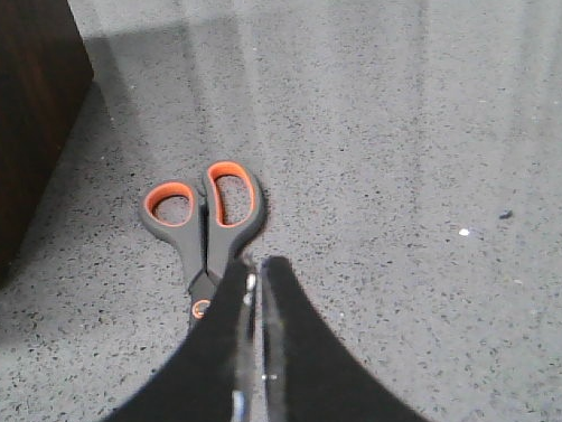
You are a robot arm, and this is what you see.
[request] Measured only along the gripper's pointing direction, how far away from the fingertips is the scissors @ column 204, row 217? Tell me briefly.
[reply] Around 20.0 cm to go.
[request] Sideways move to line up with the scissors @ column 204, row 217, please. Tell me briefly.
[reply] Probably 3.0 cm to the left.
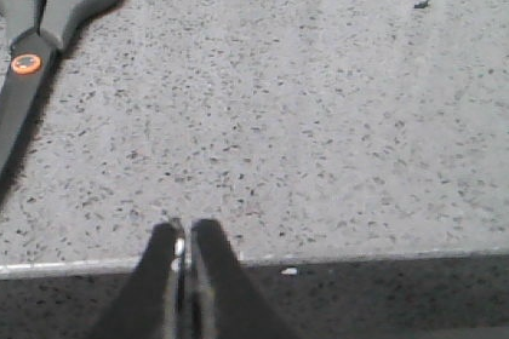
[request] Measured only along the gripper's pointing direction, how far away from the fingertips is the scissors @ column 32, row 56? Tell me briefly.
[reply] Around 12.3 cm to go.
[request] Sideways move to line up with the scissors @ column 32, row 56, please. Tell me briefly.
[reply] Probably 5.8 cm to the left.
